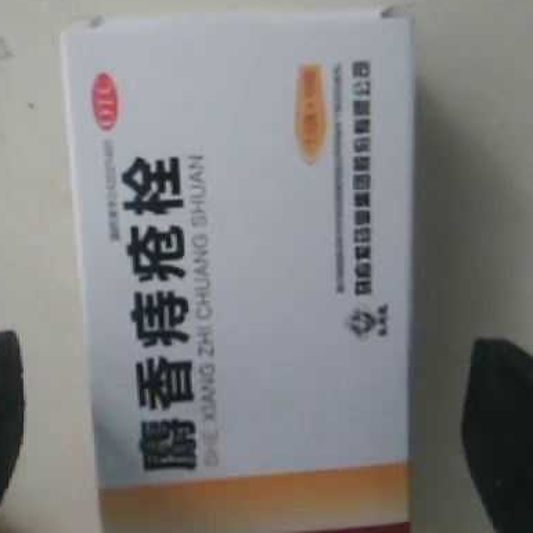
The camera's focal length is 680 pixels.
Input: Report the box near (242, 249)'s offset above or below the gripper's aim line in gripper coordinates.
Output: 24 millimeters up
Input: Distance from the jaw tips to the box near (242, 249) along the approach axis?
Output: 5 millimeters
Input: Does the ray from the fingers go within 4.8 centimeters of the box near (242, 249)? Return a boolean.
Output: true
